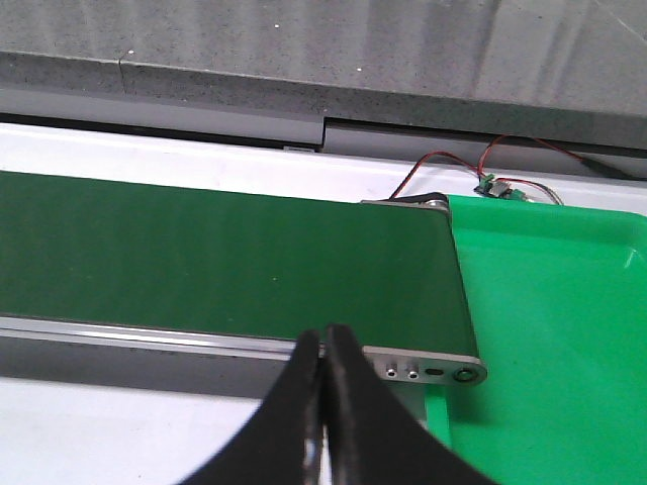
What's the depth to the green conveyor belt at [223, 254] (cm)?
37 centimeters
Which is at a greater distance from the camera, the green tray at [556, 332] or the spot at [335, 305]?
the green tray at [556, 332]
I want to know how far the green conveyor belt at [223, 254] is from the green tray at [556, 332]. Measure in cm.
28 centimeters
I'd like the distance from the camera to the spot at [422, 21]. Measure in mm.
706 millimeters
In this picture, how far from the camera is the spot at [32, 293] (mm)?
324 millimeters
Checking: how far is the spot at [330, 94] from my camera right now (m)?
0.54 meters
